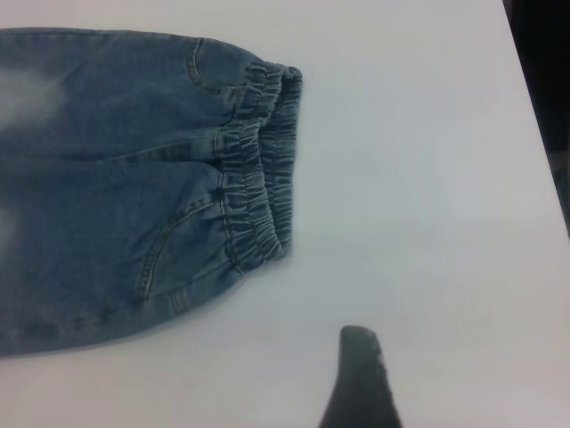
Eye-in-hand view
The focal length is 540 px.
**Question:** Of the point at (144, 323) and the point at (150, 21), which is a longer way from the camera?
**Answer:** the point at (150, 21)

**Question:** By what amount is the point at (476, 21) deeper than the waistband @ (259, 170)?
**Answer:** 9.3 cm

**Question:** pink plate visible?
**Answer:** no

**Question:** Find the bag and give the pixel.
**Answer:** I can't tell, because I don't see any bag.

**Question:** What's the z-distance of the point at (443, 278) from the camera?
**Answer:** 43.1 cm

